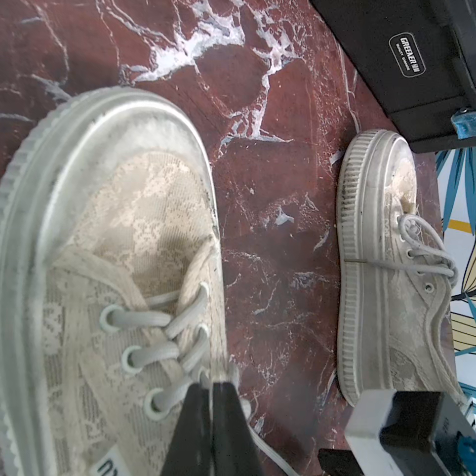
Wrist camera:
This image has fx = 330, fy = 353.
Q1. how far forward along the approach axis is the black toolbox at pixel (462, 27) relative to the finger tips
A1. Still 27.1 cm.

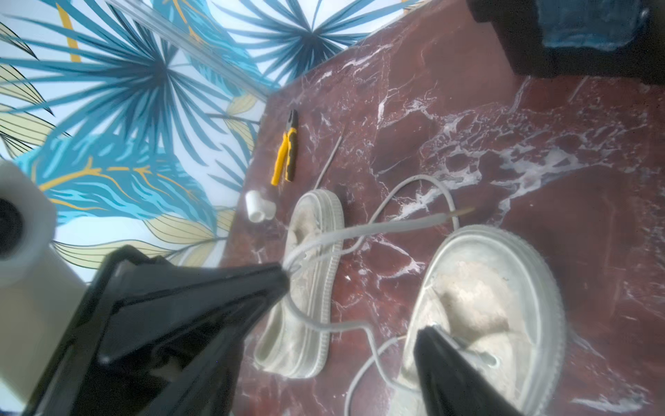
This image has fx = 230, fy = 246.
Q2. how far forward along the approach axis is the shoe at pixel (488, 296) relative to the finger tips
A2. Still 7.2 cm.

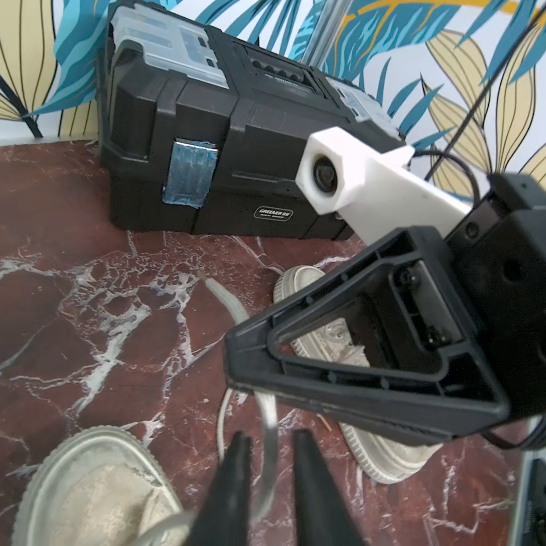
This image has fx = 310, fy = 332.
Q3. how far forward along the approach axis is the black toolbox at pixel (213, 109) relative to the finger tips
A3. Still 27.5 cm.

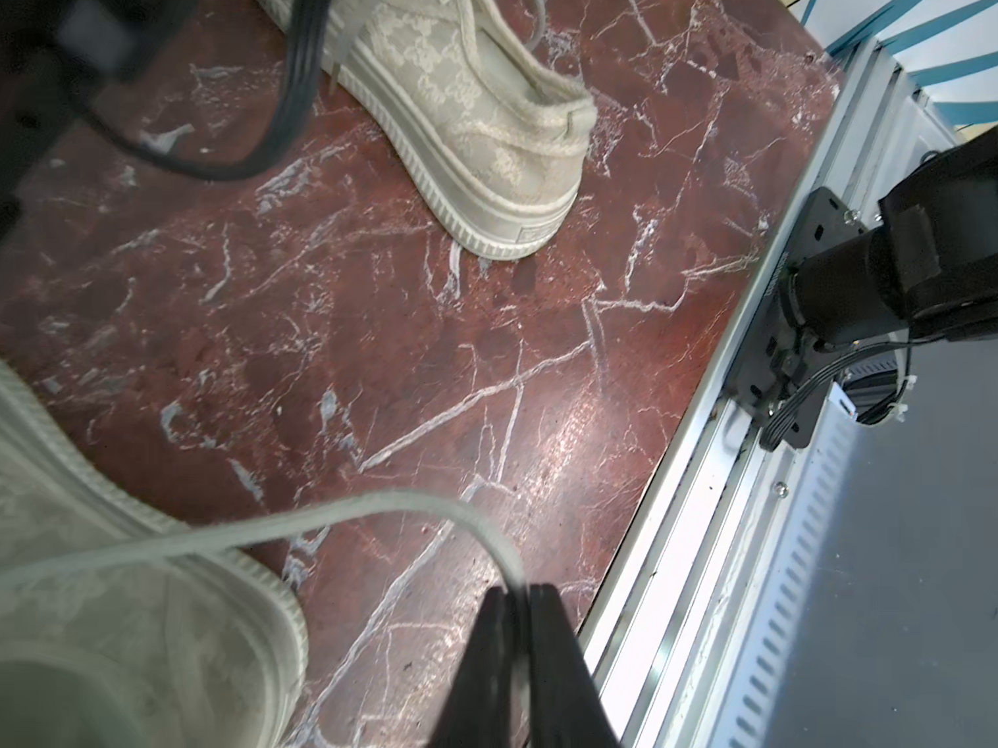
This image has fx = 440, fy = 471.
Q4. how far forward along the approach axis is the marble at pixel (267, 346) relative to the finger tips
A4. Still 12.8 cm.

